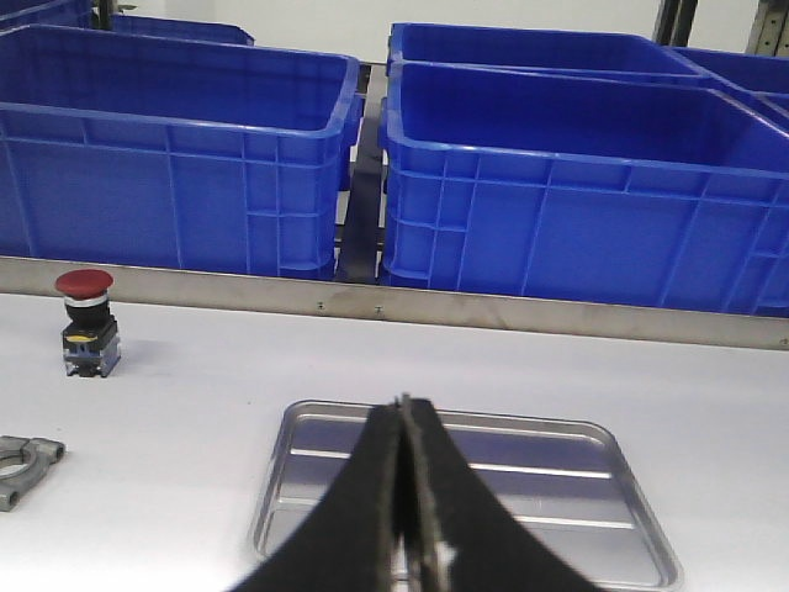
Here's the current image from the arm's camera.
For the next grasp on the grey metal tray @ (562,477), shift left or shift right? Confirmed: right.
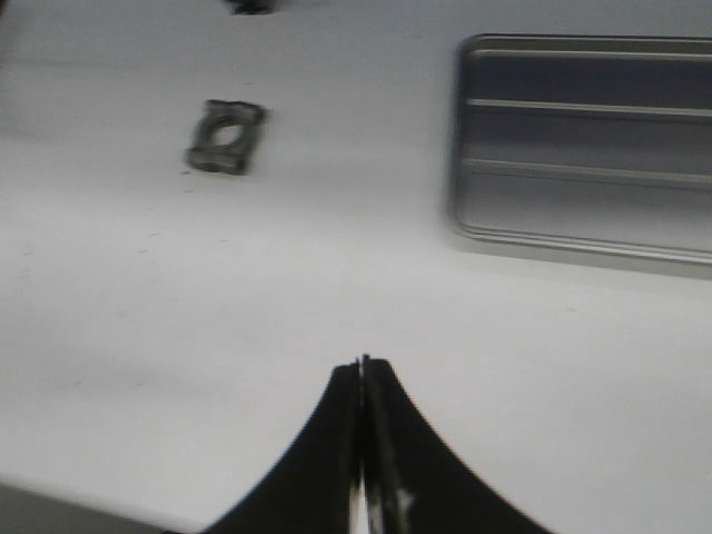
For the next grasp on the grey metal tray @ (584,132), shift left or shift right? Confirmed: right.
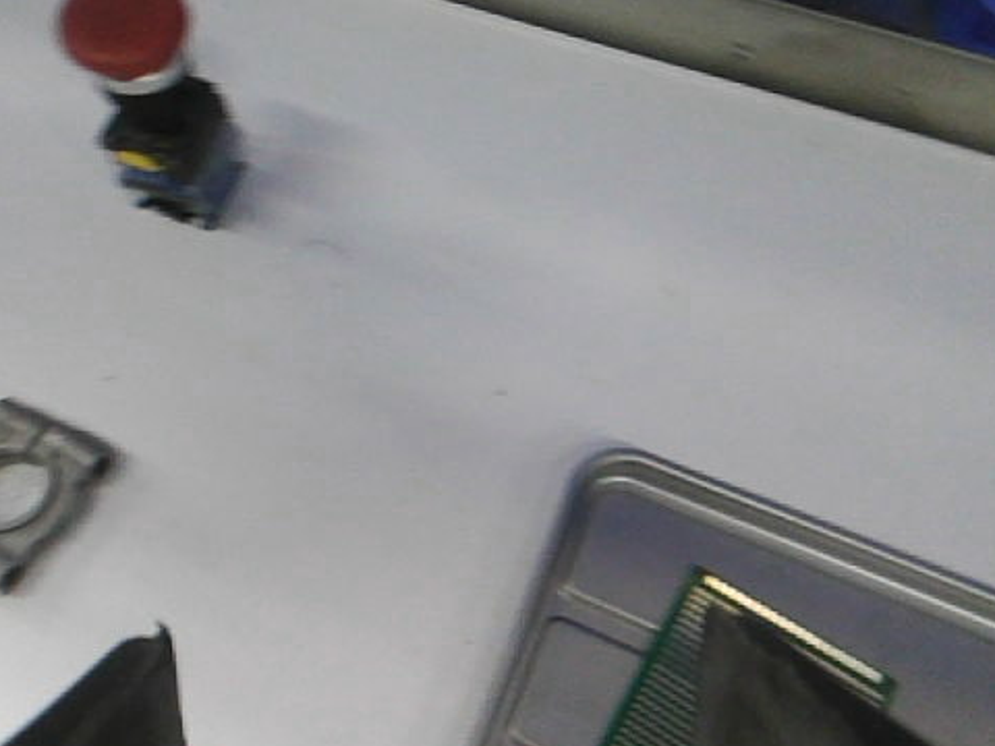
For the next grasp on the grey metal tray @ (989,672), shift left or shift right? Confirmed: right.
